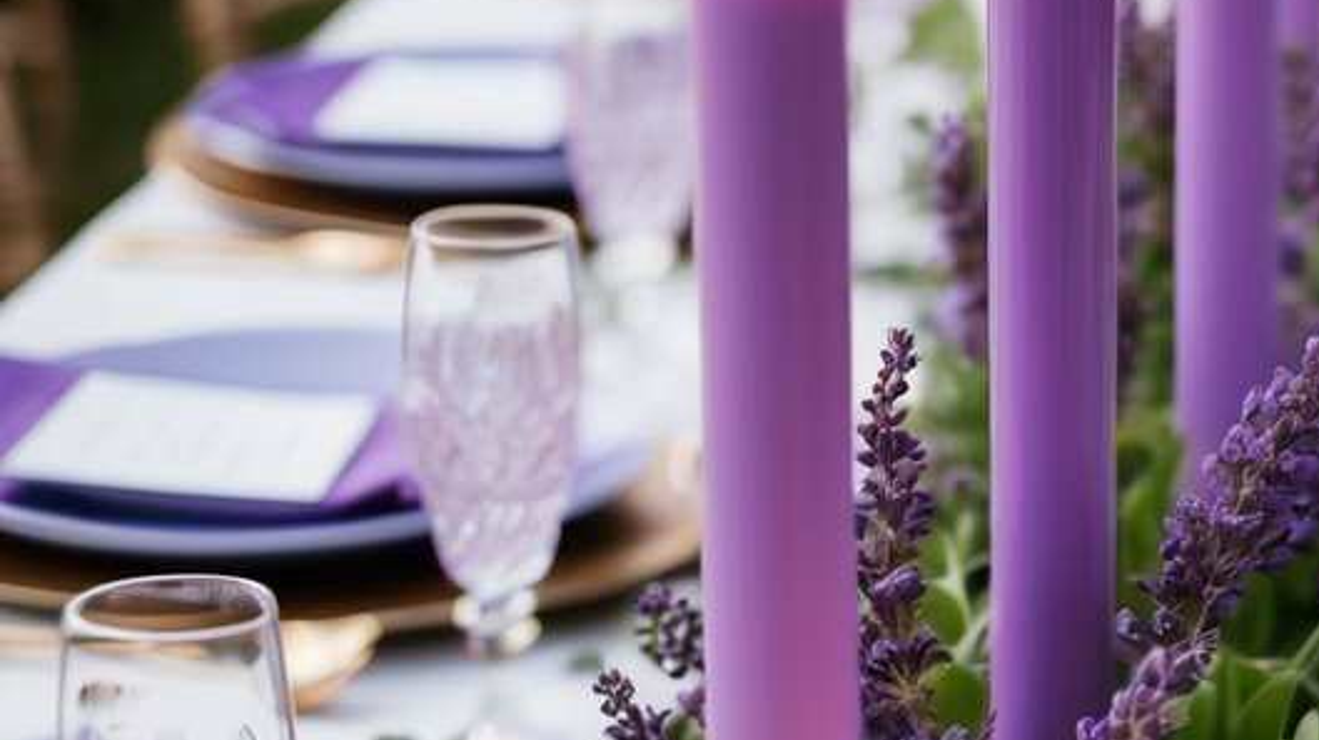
Query: Need depth of the white place card at [450, 105] from the camera. Use m.
Result: It's 2.3m away.
Query: Could you tell me how long the white place card at [450, 105] is in the real world, in m?
Result: close to 0.1m
Query: What's the straight distance from the white place card at [450, 105] over to the purple taper candle at [781, 539], in m?
Result: roughly 1.2m
Query: I want to know how far the purple taper candle at [781, 539] is from the camera. Use m.
Result: Maybe 1.1m.
